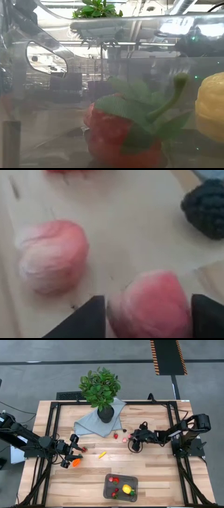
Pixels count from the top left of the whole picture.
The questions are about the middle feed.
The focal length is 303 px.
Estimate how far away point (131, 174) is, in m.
0.165
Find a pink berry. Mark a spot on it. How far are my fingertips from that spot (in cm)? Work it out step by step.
Where the fingertips would meet: at (149, 305), depth ≈ 10.9 cm
Pink berry: at (151, 313), depth ≈ 10.1 cm
Forward = object depth - fingertip depth = 10.1 - 10.9 = -0.8 cm
Right of the fingertips ≈ 0.0 cm
Down from the fingertips ≈ 0.1 cm
Total distance = √(forward² + right² + down²) = √((-0.8)² + 0.0² + 0.1²) = 0.8 cm
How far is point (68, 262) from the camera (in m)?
0.112
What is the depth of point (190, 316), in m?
0.105
